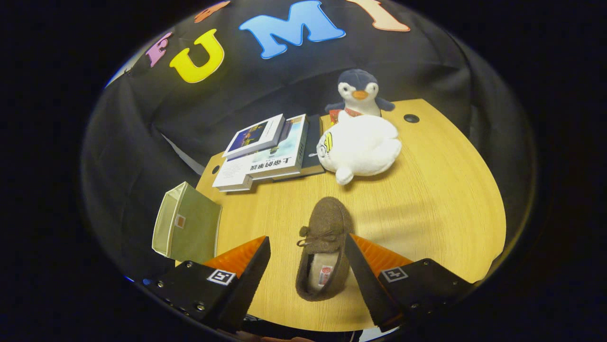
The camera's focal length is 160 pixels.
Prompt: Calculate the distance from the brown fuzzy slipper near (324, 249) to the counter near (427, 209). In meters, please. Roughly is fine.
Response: Approximately 0.23 m.

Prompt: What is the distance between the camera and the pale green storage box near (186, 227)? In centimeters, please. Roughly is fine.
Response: Approximately 32 cm.

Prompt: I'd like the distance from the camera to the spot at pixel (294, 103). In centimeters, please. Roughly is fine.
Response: Approximately 60 cm.

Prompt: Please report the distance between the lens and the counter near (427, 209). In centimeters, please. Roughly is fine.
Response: Approximately 25 cm.

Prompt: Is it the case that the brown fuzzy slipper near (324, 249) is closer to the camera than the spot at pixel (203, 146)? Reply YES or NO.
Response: YES.

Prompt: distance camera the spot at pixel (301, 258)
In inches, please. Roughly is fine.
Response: Approximately 10 in.

